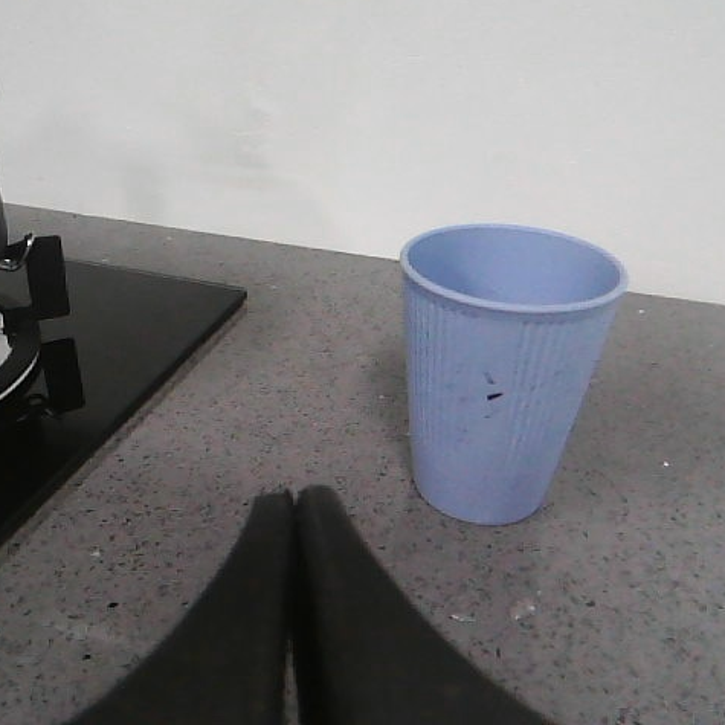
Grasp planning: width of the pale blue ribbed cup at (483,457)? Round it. Best guess: 7cm.
